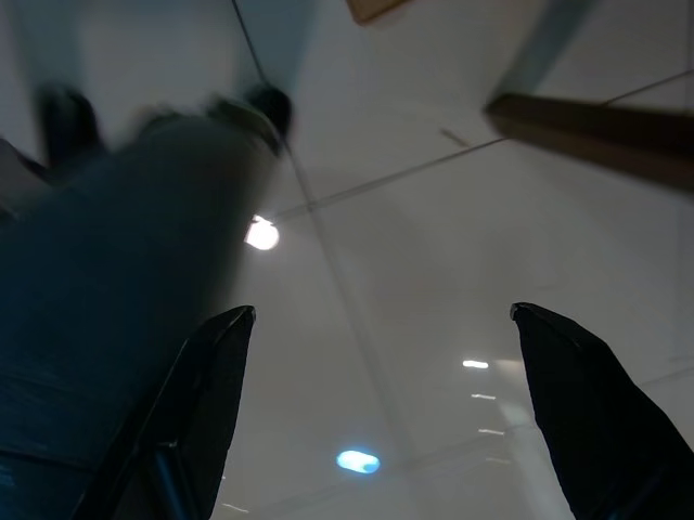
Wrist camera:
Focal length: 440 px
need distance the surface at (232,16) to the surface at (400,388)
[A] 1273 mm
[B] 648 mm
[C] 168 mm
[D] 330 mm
B
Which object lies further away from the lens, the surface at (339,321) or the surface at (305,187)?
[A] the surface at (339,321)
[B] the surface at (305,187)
A
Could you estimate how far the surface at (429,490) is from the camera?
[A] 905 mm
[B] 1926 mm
A
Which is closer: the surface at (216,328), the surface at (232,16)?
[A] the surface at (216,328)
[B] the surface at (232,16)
A
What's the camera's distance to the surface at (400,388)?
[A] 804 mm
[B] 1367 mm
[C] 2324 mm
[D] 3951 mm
A
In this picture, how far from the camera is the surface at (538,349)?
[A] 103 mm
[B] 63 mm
A
